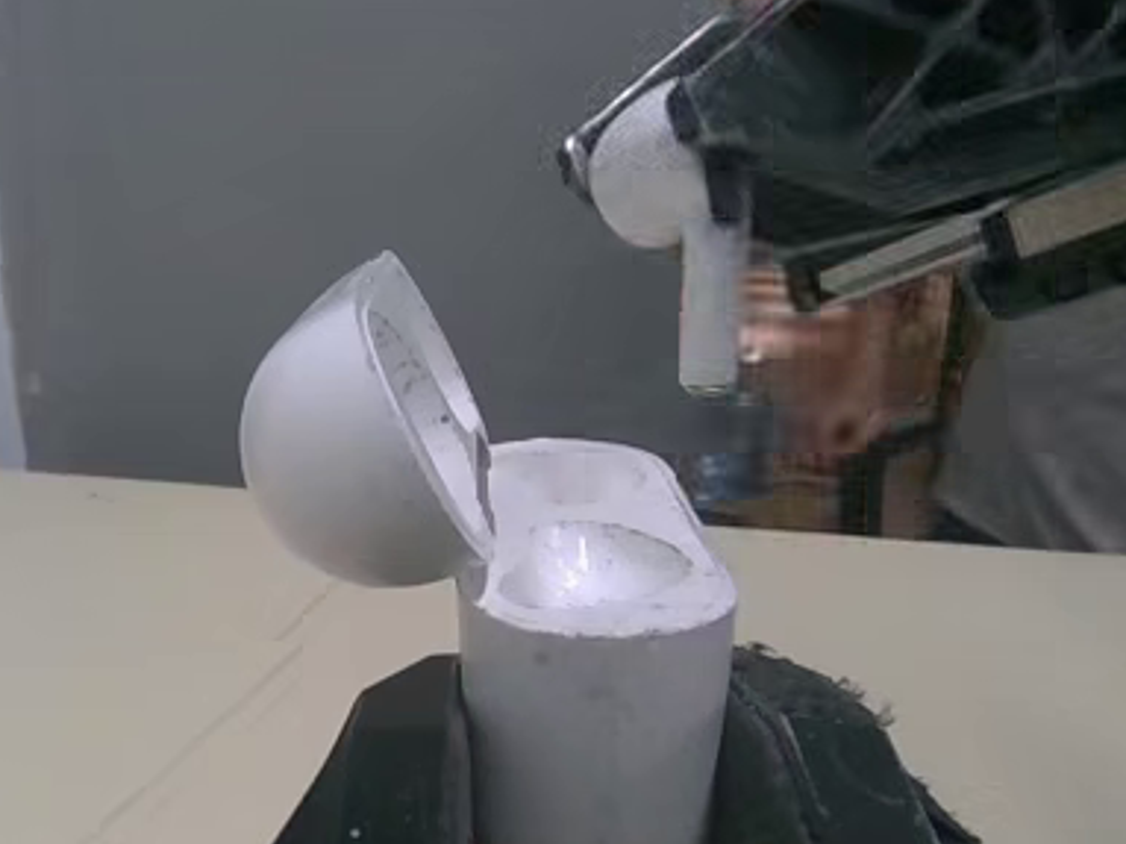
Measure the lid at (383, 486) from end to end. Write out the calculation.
True size ≈ 2.1 cm
Opposite edges: (300, 320), (430, 580)
Size in pixels = √((430 − 300)² + (580 − 320)²) = 291 px
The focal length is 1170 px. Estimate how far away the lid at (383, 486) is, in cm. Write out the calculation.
Depth = focal length × true size / size in pixels = 1170 × 2.1 / 291 = 8.4 cm
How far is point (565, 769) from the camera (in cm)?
8.0
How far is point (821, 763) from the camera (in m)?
0.07
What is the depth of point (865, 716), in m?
0.08
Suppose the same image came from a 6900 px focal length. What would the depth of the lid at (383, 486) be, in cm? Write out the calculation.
Depth = focal length × true size / size in pixels = 6900 × 2.1 / 291 = 49.8 cm
